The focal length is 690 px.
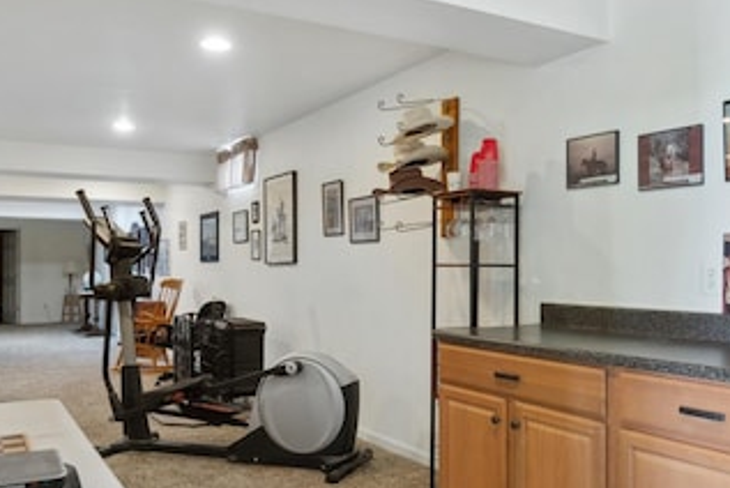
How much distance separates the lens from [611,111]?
2925 millimetres

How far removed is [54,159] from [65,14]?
3858mm

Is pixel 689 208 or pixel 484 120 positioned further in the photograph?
pixel 484 120

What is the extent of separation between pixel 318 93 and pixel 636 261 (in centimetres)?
288

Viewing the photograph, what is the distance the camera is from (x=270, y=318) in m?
6.30

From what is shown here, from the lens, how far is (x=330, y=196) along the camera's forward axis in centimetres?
521

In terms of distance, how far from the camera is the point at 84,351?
995 cm

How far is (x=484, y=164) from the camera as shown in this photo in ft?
11.4

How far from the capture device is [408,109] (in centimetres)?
432

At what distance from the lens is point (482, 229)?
363cm

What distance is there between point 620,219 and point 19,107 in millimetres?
4667

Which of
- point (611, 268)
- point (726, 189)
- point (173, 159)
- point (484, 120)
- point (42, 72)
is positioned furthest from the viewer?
point (173, 159)

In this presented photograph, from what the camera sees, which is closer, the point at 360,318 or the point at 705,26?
the point at 705,26

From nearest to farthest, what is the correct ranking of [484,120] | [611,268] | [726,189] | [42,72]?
[726,189]
[611,268]
[484,120]
[42,72]

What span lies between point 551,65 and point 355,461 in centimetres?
240

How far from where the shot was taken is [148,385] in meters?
7.31

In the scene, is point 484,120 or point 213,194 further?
point 213,194

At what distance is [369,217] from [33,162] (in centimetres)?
406

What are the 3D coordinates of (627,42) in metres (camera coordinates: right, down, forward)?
(1.10, -0.84, 2.87)

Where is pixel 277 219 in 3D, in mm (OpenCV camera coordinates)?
(-756, -203, 6089)

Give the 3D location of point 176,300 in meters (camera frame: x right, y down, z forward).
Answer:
(-2.40, 0.74, 8.90)

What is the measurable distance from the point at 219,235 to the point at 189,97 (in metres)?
2.70

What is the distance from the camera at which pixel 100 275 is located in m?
16.3
